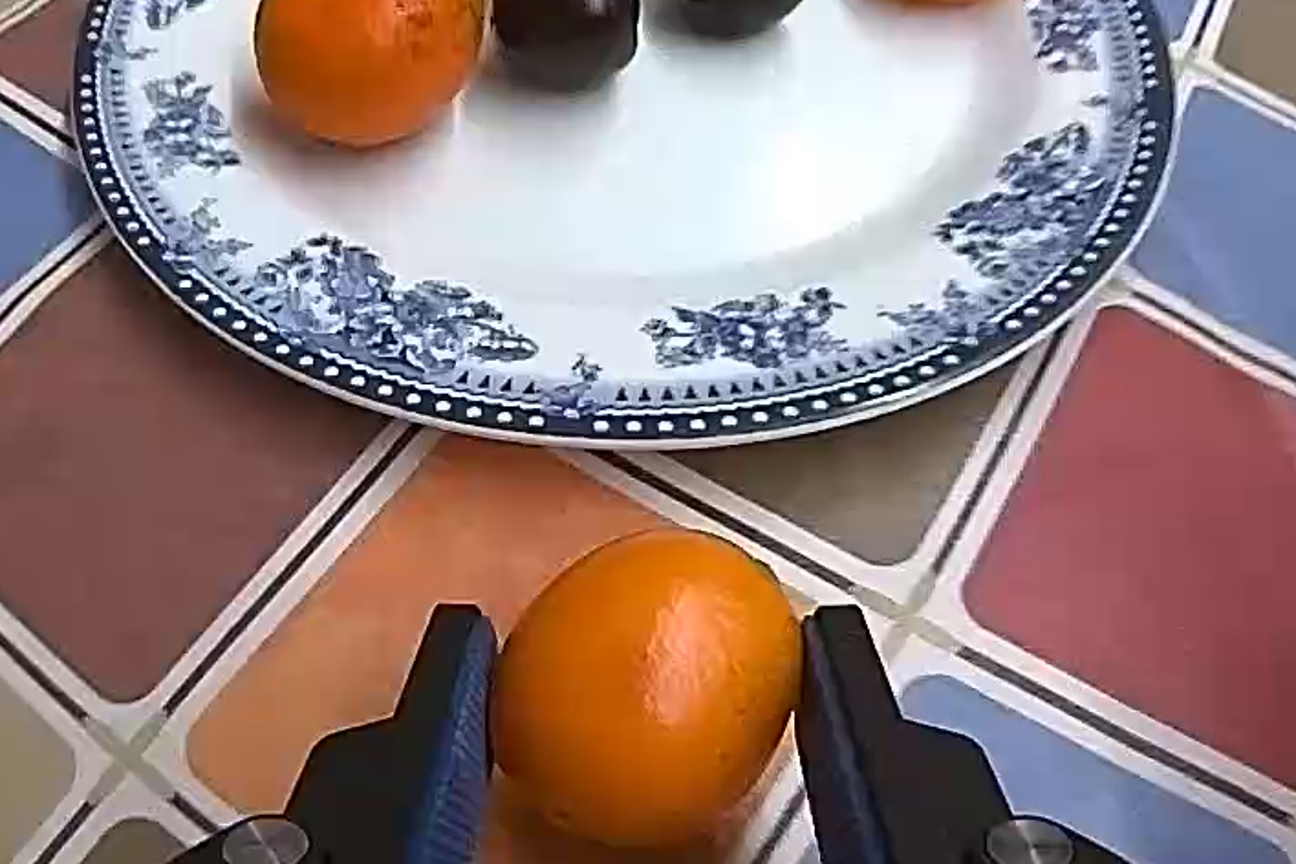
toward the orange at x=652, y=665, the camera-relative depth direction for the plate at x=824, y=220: closer
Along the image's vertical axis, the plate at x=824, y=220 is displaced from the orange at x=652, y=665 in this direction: up.
